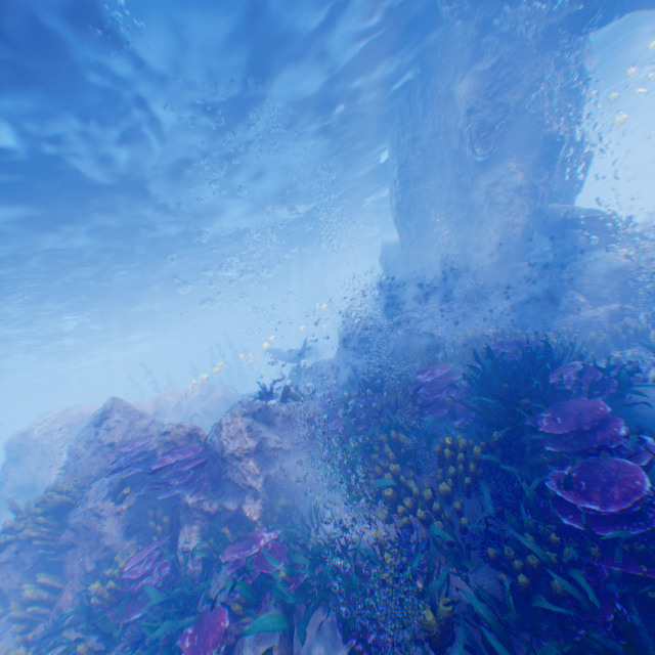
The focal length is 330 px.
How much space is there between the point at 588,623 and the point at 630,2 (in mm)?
16007

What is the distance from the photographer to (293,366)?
67.2 ft

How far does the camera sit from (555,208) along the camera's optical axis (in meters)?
12.5

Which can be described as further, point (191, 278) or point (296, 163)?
point (191, 278)

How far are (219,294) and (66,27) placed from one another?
107 feet

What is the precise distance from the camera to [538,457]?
5.36m

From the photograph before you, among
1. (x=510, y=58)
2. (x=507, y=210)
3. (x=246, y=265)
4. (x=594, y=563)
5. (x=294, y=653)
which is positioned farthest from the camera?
(x=246, y=265)

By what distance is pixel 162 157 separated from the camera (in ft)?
41.4

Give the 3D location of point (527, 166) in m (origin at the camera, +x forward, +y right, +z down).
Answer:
(13.02, 7.96, -6.41)

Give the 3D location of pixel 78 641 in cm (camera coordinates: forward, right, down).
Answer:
(634, -483, 608)

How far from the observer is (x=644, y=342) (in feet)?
32.3

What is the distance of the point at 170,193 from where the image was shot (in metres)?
15.2

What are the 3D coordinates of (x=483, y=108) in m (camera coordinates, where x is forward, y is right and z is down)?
(11.62, 5.54, -7.75)

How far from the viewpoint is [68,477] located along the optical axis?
938cm

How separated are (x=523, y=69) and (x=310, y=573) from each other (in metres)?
15.6

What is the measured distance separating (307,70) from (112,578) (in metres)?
15.1

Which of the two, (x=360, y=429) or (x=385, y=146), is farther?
(x=385, y=146)

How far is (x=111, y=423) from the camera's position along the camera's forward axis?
32.4ft

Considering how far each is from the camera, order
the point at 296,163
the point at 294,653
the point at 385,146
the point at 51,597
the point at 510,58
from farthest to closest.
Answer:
the point at 385,146
the point at 296,163
the point at 510,58
the point at 51,597
the point at 294,653

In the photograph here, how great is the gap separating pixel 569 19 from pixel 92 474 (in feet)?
62.3

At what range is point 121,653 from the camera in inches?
228

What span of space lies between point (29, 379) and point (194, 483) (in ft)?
169

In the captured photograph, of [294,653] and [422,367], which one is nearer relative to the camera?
[294,653]
